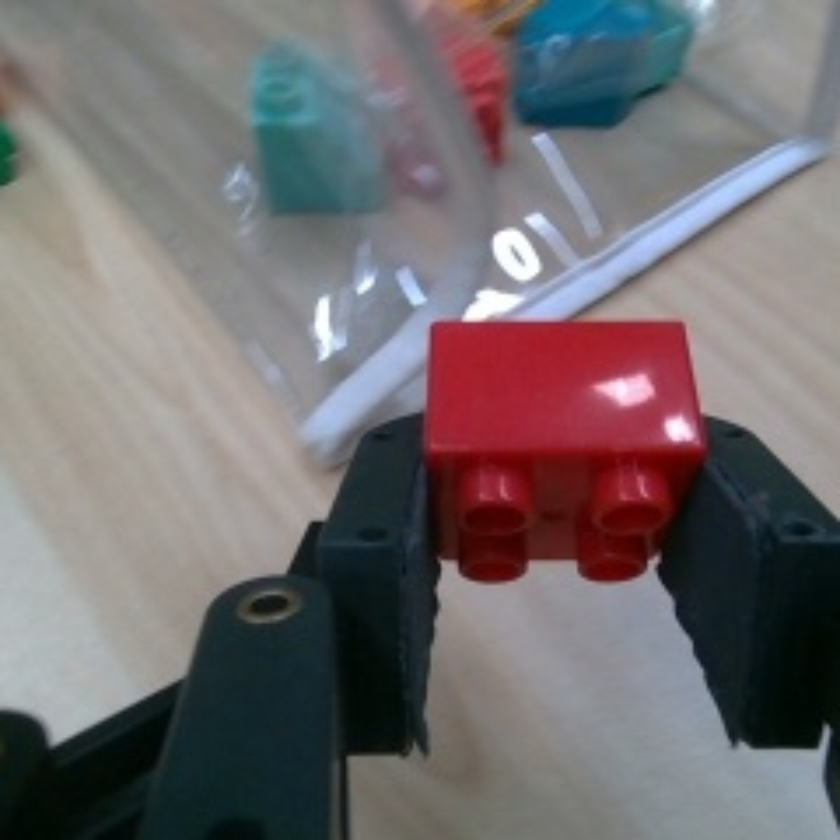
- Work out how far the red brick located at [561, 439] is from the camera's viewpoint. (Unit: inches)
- 3.2 in
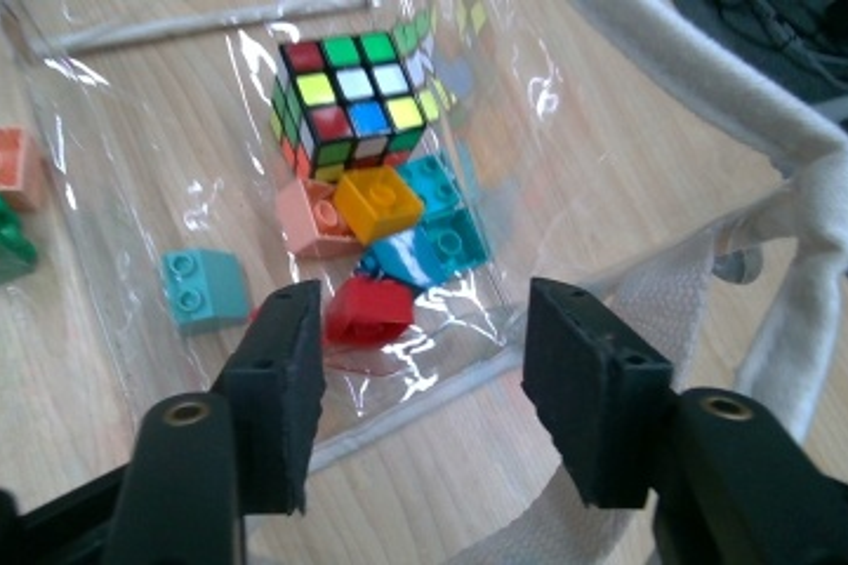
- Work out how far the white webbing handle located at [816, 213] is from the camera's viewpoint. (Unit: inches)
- 3.2 in
